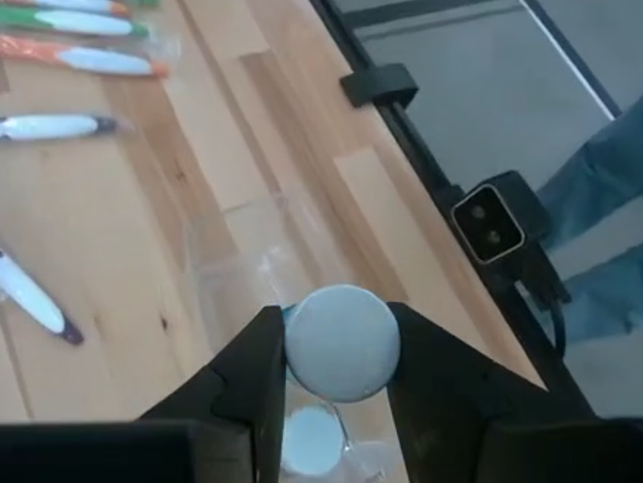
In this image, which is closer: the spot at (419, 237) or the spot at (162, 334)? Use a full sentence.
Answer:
Of the spot at (419, 237) and the spot at (162, 334), the shallower in depth is the spot at (162, 334).
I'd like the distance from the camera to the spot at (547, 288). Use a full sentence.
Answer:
The camera is separated from the spot at (547, 288) by 0.292 meters.
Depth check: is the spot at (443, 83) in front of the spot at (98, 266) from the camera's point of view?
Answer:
no
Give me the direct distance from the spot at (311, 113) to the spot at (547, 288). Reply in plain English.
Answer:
Straight-line distance, the spot at (311, 113) to the spot at (547, 288): 0.193 meters.
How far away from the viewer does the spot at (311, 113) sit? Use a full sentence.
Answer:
The distance from the camera to the spot at (311, 113) is 0.338 meters.
